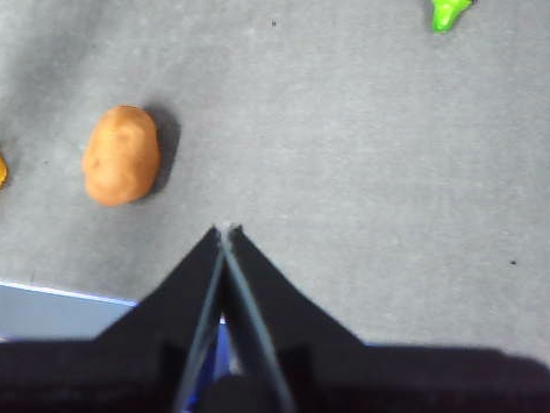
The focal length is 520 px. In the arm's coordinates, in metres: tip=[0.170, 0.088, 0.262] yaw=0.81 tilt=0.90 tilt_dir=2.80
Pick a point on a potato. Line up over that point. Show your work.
Potato: at (122, 151)
Spot straight below the gripper: (403, 326)
Offset right in the image ≈ -0.201 m
Offset up in the image ≈ 0.139 m
Image right, in the arm's axes = (cos(yaw), sin(yaw)) = (cos(0.81), sin(0.81)) = (0.689, 0.724)
Image up, in the arm's axes = (-sin(yaw), cos(yaw)) = (-0.724, 0.689)
Move = offset right × image right + offset up × image up = -0.201 × (0.689, 0.724) + 0.139 × (-0.724, 0.689) = (-0.239, -0.050) m
New position = tip + move = (0.170, 0.088) + (-0.239, -0.050) = (-0.069, 0.038) m
Length of the move = √((-0.239)² + (-0.050)²) = 0.244 m
Lined up before the move (within 0.02 m)? 0.244 ≥ 0.02, so no
